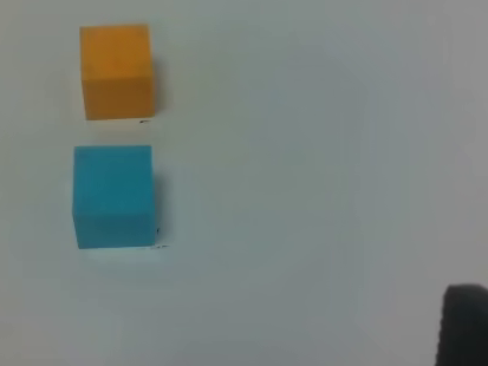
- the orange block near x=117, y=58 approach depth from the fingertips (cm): 30.3
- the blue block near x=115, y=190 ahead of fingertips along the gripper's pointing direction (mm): 226
